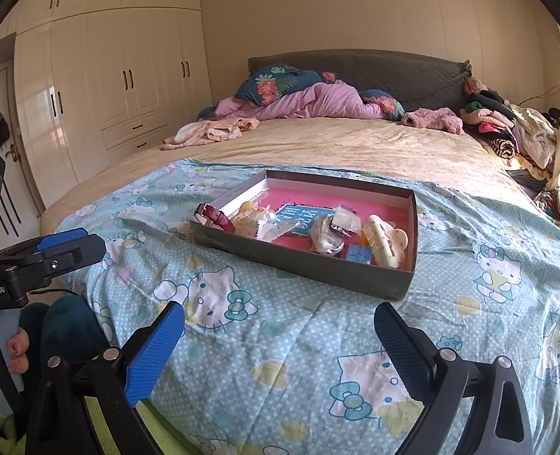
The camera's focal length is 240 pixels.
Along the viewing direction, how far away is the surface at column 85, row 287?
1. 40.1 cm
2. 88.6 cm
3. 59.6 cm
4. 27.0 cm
4
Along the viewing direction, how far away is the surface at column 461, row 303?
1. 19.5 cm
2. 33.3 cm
1
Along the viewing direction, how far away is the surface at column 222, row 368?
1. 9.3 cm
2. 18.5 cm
2
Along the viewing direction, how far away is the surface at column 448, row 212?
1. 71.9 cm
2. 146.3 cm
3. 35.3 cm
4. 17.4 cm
3
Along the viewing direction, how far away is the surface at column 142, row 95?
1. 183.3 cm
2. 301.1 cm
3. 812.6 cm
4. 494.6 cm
1
